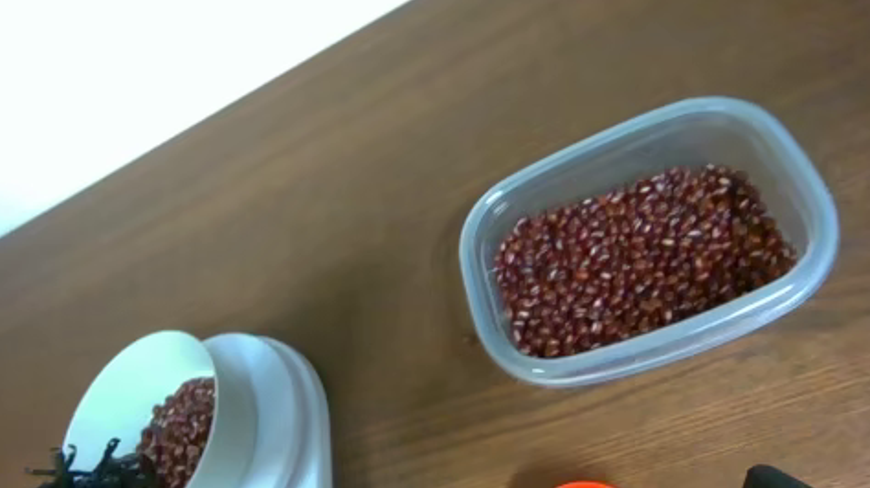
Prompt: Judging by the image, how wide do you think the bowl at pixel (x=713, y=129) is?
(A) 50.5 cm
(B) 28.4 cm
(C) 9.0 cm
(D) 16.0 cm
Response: D

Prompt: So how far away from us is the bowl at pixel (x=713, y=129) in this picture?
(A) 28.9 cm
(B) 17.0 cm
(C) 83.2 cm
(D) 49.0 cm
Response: A

